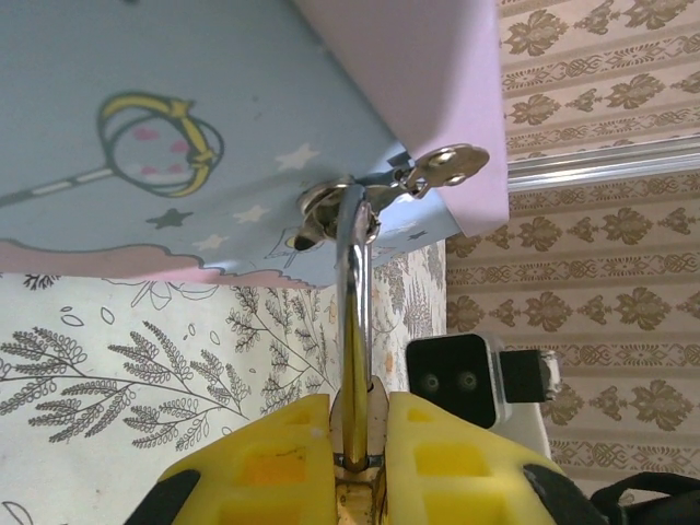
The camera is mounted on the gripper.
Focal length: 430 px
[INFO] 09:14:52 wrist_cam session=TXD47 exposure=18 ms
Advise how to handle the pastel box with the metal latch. Steady the box and move its latch gently so that the box doesn't tip or get dented.
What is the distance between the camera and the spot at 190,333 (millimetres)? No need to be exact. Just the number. 151
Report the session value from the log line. TXD47
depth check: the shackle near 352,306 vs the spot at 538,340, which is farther spot at 538,340
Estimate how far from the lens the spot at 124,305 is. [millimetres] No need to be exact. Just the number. 126
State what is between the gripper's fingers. A shiny, thin, curved metal loop.
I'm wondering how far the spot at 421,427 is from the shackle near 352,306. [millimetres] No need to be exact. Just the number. 28
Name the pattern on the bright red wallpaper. The wallpaper is beige, with ornate floral motifs.
